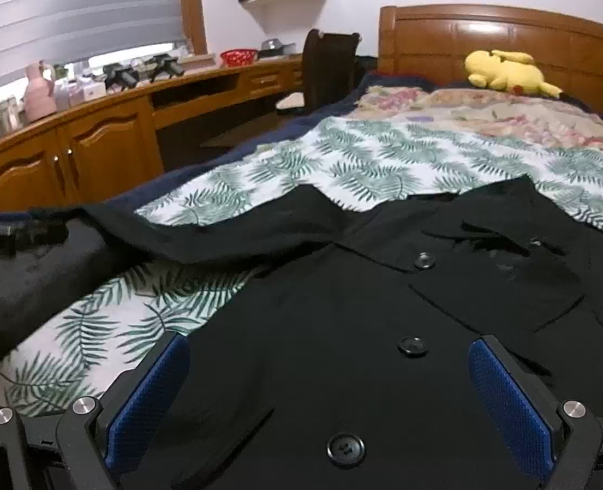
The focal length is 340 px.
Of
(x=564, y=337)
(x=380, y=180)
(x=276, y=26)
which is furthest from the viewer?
(x=276, y=26)

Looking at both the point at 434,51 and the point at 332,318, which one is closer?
the point at 332,318

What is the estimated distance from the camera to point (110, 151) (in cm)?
99.9

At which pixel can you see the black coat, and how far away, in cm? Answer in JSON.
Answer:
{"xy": [393, 368], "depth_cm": 22.7}

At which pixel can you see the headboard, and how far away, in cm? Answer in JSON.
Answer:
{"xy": [502, 35], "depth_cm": 119.3}

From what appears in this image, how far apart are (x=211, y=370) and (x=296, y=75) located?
6.160 ft

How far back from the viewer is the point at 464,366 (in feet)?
0.71

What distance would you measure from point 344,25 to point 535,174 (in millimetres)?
1689

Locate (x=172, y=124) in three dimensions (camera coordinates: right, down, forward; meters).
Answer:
(-0.540, -0.491, 1.258)

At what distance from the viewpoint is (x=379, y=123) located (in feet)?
3.18

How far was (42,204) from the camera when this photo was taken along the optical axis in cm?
82.5

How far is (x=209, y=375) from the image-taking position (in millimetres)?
227

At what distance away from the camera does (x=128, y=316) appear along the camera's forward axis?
32.7 centimetres

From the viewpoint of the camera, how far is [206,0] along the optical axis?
60.35 inches

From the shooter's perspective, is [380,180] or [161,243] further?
[380,180]

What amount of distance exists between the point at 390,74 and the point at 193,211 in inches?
57.81

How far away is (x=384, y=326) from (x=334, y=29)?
2.04 m

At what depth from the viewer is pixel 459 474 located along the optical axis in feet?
0.48

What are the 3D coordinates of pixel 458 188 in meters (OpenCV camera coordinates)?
(0.257, -0.093, 0.507)
